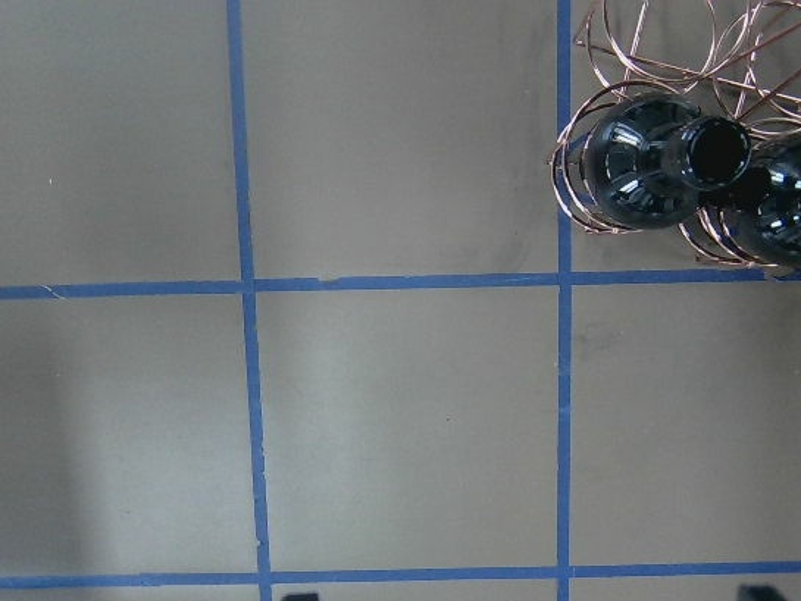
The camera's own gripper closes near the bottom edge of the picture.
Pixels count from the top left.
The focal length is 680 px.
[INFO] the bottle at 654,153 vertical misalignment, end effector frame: up by 13.3 centimetres
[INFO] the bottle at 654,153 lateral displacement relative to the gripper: right by 7.3 centimetres
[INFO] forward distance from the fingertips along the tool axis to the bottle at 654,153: 17.8 centimetres
